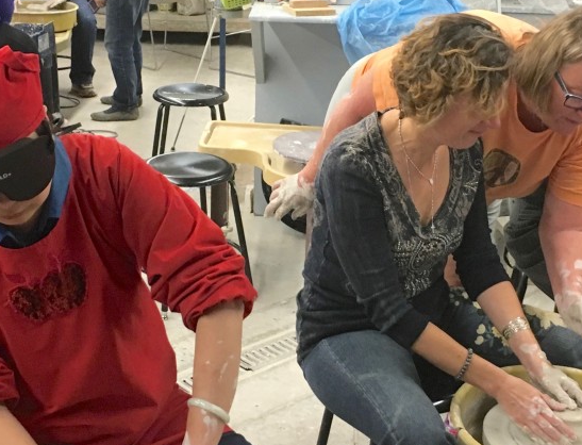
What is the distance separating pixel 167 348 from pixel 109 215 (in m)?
0.26

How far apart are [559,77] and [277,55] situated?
197 cm

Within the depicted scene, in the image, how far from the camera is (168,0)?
6.26 metres

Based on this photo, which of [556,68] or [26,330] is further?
[556,68]

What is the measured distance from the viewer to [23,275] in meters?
1.42

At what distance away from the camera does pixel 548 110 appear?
189 cm

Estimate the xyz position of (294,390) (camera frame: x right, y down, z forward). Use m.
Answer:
(0.01, 0.48, 2.70)

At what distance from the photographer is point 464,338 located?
1.92 meters

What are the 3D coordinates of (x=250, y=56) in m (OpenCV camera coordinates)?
(-0.28, -1.16, 6.48)

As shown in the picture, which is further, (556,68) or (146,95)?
(146,95)

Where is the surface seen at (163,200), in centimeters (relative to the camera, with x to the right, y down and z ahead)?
(-20, -3, 148)

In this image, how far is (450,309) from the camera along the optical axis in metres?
1.96

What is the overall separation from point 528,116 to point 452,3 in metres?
1.08

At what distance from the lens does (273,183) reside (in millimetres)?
2852

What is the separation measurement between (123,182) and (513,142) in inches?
37.5

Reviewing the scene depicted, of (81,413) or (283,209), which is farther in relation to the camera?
(283,209)

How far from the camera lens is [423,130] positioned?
1.72 metres

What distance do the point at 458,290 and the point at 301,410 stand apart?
0.78 m

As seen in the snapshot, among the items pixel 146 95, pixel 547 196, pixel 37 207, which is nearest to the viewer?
pixel 37 207

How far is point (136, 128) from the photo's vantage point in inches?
196

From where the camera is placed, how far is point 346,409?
1707 millimetres

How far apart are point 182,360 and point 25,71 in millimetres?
1648

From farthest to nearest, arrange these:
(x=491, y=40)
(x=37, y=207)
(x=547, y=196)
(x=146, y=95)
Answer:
(x=146, y=95) > (x=547, y=196) > (x=491, y=40) > (x=37, y=207)
